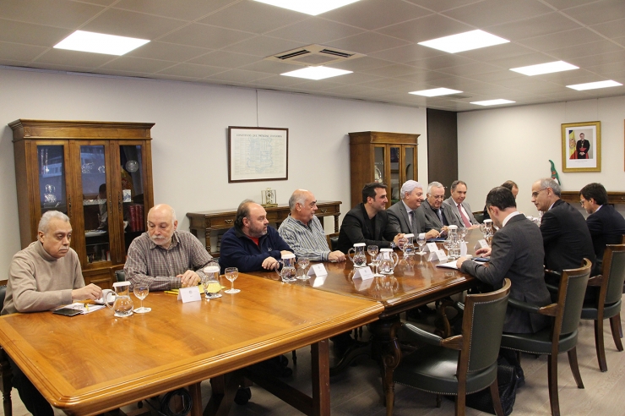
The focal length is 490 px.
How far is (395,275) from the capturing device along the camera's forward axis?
313 centimetres

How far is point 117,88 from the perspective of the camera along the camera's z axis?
541 centimetres

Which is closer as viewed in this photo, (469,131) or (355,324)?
(355,324)

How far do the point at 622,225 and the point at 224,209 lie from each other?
438 cm

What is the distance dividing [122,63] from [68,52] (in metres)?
0.59

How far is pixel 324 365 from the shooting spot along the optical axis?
215 cm

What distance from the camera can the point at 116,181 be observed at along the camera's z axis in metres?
5.07

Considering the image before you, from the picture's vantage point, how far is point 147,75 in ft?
18.0

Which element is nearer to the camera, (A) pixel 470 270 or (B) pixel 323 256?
(A) pixel 470 270

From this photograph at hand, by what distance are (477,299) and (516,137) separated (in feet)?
26.9

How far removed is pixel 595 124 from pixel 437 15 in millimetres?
6368

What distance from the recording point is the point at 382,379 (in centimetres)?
311

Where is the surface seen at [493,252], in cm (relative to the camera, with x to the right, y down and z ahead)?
(107, 26, 286)

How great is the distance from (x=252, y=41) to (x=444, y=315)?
2741mm

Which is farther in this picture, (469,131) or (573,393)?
(469,131)

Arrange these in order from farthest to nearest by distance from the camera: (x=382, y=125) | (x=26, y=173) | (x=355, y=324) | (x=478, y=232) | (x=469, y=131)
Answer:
(x=469, y=131), (x=382, y=125), (x=478, y=232), (x=26, y=173), (x=355, y=324)

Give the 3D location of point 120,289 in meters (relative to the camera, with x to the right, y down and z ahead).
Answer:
(-0.93, 0.40, 2.37)

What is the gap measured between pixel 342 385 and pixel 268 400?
20.5 inches

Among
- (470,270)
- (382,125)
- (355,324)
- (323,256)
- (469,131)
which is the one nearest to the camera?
(355,324)

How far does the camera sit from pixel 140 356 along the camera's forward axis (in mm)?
1757

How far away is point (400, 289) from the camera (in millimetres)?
2732

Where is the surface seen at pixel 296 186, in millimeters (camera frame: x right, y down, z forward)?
(-232, -320, 7238)

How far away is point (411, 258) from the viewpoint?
3.70 m
